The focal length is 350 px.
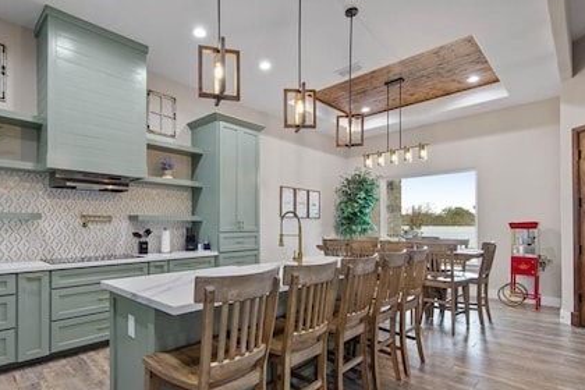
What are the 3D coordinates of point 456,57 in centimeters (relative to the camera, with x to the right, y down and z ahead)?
(202, -170, 491)

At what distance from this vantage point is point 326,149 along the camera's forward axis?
7537 mm

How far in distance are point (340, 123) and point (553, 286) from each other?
434 cm

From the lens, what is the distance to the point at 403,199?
735 centimetres

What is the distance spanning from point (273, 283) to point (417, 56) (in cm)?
412

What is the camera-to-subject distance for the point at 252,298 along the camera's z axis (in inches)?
57.5

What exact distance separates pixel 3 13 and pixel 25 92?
2.30 ft

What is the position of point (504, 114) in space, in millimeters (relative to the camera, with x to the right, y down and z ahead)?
(3375, -1245, 6269)

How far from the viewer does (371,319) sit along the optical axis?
100 inches

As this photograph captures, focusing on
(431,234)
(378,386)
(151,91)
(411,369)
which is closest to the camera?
(378,386)

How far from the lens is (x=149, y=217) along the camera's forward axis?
408cm

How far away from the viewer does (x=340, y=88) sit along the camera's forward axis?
18.8 ft

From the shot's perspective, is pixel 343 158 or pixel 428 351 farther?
pixel 343 158

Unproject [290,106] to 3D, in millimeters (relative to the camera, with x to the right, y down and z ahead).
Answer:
(-72, -1311, 5522)

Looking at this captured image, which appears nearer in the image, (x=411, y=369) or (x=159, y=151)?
(x=411, y=369)

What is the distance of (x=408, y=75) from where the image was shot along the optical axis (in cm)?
538

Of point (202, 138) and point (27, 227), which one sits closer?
point (27, 227)

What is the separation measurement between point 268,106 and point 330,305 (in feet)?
14.9

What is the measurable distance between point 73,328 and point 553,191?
6612 mm

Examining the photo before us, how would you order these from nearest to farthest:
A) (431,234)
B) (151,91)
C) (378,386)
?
(378,386) < (151,91) < (431,234)

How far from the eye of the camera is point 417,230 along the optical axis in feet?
22.9

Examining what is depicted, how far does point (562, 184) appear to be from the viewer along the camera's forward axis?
192 inches

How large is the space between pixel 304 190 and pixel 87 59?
14.1 feet
